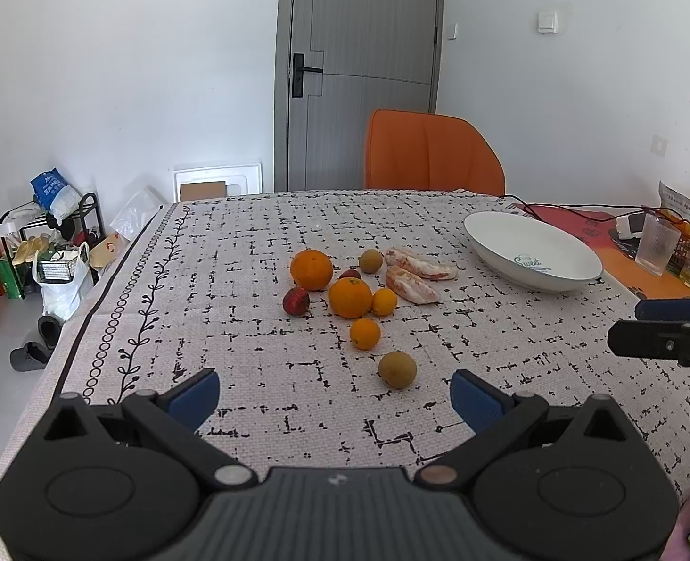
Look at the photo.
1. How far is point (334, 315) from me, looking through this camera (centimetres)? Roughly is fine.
32
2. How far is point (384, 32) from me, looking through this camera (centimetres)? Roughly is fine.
151
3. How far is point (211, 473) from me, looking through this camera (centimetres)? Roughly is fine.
6
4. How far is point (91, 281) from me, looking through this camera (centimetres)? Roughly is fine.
137
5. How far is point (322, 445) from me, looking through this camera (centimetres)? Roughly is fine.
20
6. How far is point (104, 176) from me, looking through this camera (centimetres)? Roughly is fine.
150
